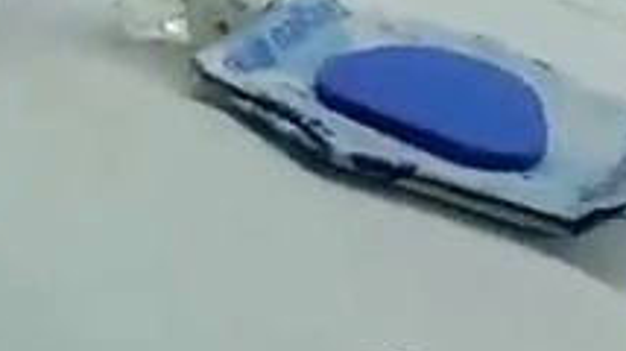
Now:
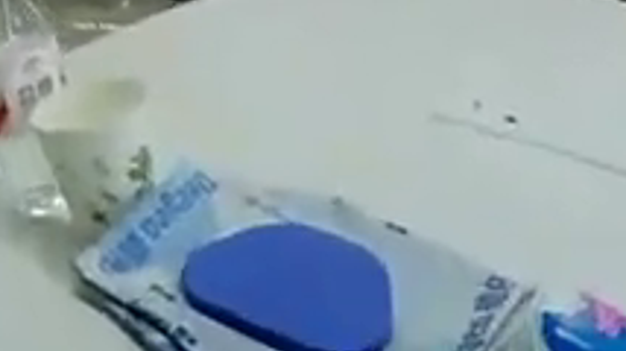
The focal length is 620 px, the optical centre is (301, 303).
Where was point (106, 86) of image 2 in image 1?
out of view
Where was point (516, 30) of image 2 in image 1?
out of view
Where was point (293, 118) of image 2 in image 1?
out of view
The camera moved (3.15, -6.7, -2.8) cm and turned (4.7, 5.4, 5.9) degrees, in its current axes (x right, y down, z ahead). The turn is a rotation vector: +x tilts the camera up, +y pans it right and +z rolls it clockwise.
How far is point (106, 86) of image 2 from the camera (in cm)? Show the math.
Same point in image 1: out of view, so can't triangulate
Estimated depth ≈ 34.0 cm
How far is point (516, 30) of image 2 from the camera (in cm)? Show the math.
Same point in image 1: out of view, so can't triangulate
Estimated depth ≈ 64.4 cm
